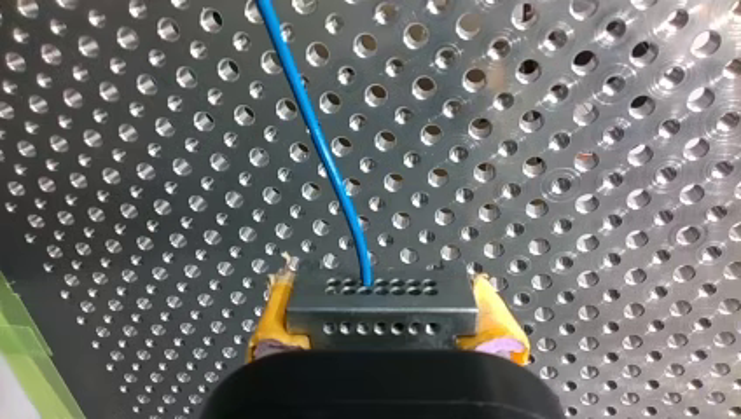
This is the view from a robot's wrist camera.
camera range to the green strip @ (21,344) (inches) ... 13.7
